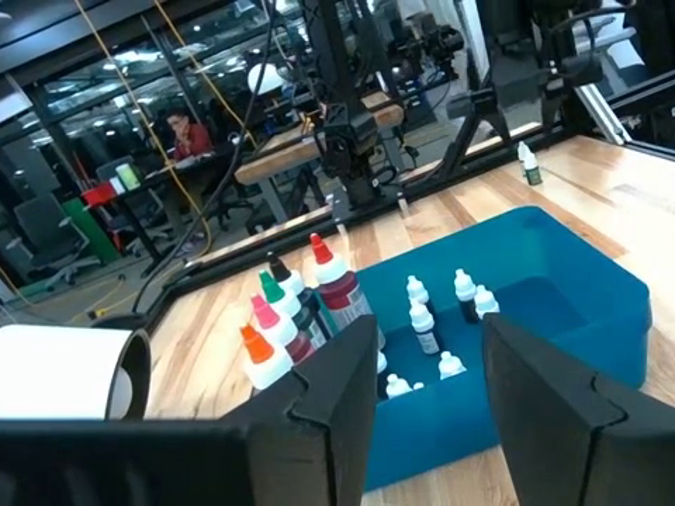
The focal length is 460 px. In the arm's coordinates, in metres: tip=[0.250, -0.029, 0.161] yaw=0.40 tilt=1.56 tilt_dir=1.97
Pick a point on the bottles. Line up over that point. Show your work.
Bottles: pixel (307, 312)
Going straight down, the gripper lands: below the image
Offset right in the image ≈ -0.112 m
Offset up in the image ≈ 0.229 m
Image right, in the arm's axes = (cos(yaw), sin(yaw)) = (cos(0.40), sin(0.40)) = (0.921, 0.389)
Image up, in the arm's axes = (-sin(yaw), cos(yaw)) = (-0.389, 0.921)
Move = offset right · image right + offset up · image up = -0.112 · (0.921, 0.389) + 0.229 · (-0.389, 0.921) = (-0.192, 0.167) m
Target = tip + move = (0.250, -0.029) + (-0.192, 0.167) = (0.058, 0.138) m
Length of the move = √((-0.192)² + 0.167²) = 0.254 m
Lined up before moving (within 0.02 m)? 0.254 ≥ 0.02, so no
